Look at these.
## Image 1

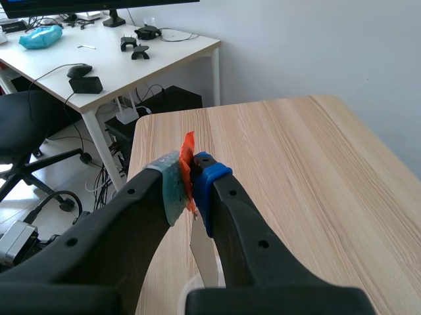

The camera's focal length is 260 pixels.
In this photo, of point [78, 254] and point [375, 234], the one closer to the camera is point [78, 254].
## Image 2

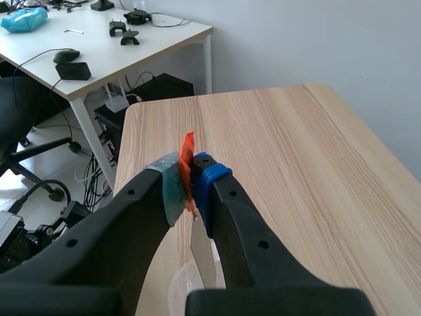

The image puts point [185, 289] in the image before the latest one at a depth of 369 millimetres.
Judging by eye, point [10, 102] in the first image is 1291 millimetres from the camera.
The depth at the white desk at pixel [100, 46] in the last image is 1011 millimetres.
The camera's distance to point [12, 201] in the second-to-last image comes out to 1469 millimetres.
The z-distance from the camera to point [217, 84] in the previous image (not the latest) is 1259 millimetres.
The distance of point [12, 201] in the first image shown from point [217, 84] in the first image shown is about 1348 millimetres.
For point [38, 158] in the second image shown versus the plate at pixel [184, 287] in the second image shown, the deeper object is point [38, 158] in the second image shown.
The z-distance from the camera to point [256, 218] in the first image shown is 76 millimetres.
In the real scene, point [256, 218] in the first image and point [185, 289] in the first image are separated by 345 millimetres, point to point.
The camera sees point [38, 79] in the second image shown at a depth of 867 millimetres.
